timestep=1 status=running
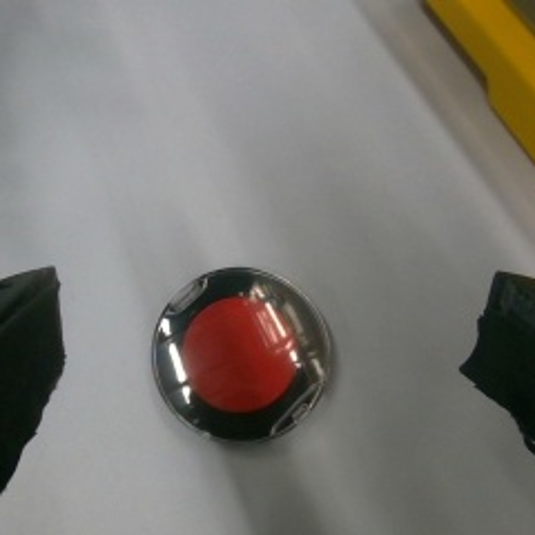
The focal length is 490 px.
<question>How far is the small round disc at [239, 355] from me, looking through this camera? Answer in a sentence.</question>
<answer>The photo places the small round disc at [239, 355] at a depth of 167mm.</answer>
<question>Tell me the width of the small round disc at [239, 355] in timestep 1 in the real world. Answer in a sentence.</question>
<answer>In reality, the small round disc at [239, 355] in timestep 1 is 62mm wide.</answer>
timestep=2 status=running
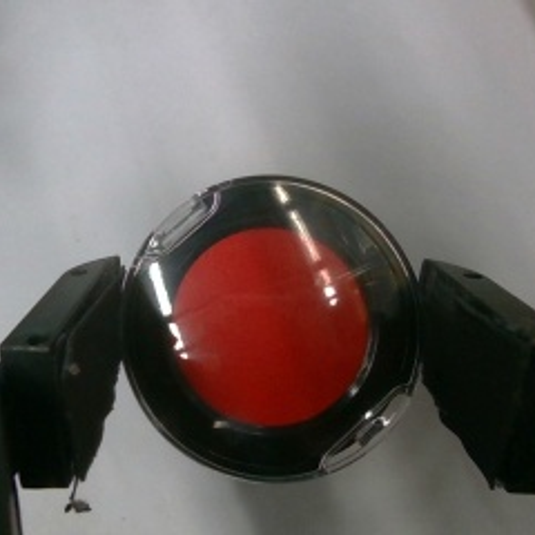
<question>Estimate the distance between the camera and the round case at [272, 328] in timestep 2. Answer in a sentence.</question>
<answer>The depth of the round case at [272, 328] in timestep 2 is 84mm.</answer>
